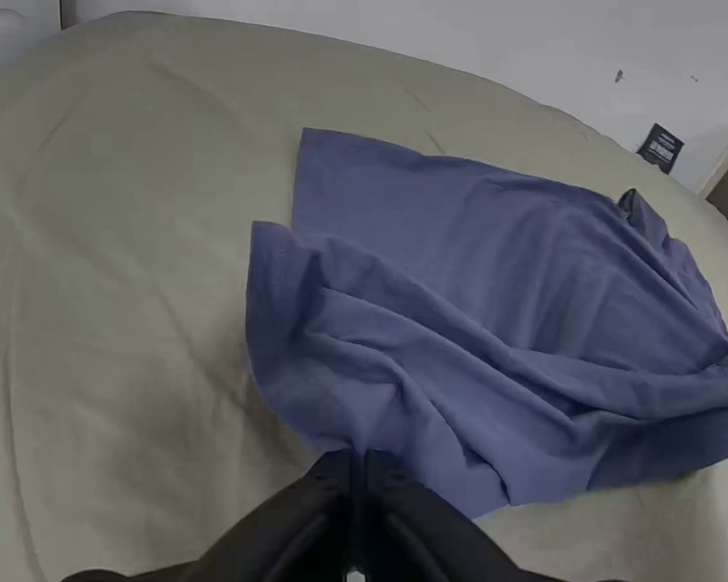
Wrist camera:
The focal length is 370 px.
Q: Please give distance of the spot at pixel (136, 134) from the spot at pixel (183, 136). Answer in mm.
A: 53 mm
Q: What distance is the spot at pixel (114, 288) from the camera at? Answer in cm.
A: 19.6 cm
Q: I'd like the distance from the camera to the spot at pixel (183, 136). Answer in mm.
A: 311 mm
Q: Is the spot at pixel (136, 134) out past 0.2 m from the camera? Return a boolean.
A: true
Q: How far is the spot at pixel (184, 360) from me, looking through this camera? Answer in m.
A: 0.183 m
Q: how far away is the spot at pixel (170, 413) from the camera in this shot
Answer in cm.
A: 16.4 cm
